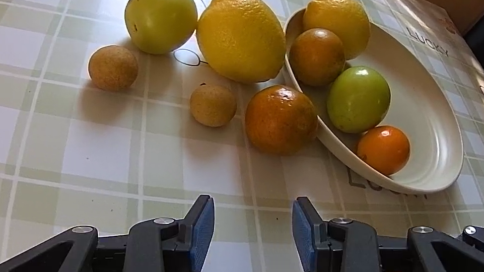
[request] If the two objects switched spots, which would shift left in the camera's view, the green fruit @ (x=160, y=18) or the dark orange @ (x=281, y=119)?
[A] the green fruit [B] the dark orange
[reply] [B] the dark orange
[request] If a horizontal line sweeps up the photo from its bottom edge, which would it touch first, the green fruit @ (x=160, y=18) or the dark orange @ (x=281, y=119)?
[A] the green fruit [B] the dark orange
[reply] [B] the dark orange
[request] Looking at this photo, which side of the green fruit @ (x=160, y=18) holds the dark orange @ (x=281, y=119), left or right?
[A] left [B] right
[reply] [B] right
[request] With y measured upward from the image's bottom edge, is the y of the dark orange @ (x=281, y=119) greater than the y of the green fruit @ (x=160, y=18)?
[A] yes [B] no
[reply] [B] no
